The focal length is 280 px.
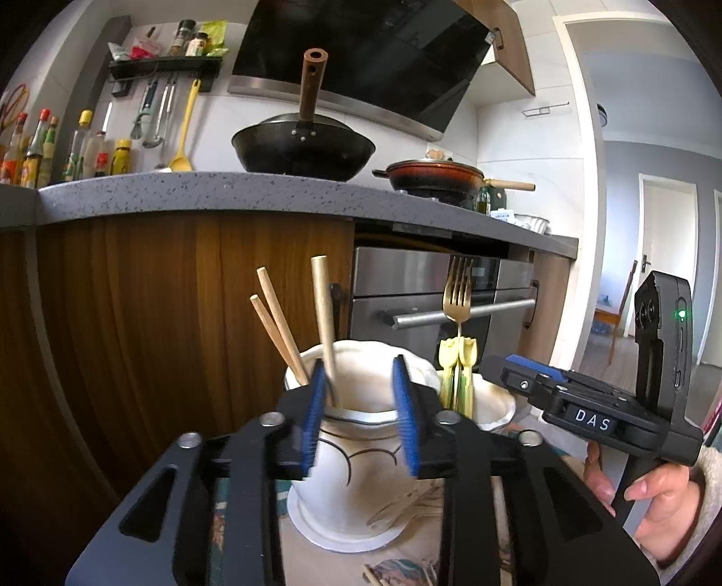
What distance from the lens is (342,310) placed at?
0.414m

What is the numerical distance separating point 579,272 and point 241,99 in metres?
1.453

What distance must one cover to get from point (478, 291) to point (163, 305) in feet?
1.946

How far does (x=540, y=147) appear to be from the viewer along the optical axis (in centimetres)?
96.4

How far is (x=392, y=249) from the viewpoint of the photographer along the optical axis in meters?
0.438

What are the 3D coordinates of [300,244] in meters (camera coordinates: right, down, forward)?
(-0.081, -0.071, 0.358)

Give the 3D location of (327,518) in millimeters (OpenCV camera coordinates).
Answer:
(-21, 139, 133)

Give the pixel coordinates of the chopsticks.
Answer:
(325,325)

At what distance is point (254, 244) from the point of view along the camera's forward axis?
32.7 centimetres

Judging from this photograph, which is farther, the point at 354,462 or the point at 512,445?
the point at 354,462

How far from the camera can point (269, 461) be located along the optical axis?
6.5cm

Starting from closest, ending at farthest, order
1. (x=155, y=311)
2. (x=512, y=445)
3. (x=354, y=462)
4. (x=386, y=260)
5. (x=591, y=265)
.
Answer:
(x=512, y=445) → (x=354, y=462) → (x=155, y=311) → (x=386, y=260) → (x=591, y=265)

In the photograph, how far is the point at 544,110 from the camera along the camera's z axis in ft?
2.895

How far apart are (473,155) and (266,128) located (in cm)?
122.5

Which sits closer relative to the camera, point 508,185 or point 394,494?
point 394,494

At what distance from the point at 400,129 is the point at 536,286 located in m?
0.829

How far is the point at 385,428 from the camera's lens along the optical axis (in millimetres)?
116

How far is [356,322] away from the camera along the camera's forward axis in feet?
1.423
